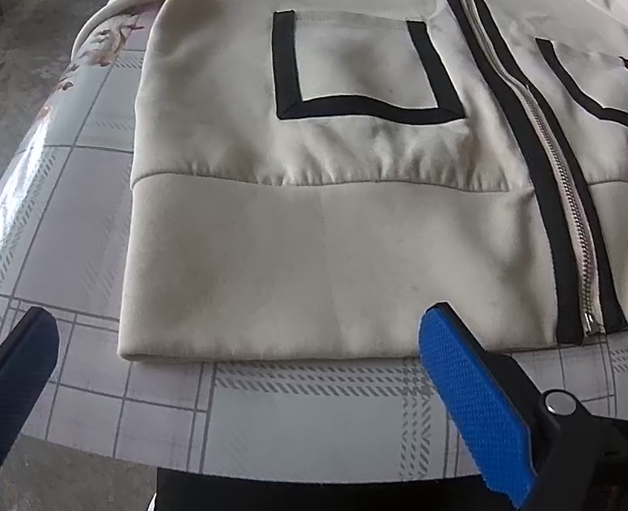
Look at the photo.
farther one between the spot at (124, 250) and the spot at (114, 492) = The spot at (114, 492)
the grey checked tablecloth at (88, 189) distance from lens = 21.7 cm
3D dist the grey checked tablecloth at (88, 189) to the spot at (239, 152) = 8.3 cm
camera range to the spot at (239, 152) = 22.9 cm
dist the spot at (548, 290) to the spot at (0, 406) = 22.2 cm
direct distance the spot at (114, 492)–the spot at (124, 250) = 53.2 cm
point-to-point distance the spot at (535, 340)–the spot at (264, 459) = 13.0 cm
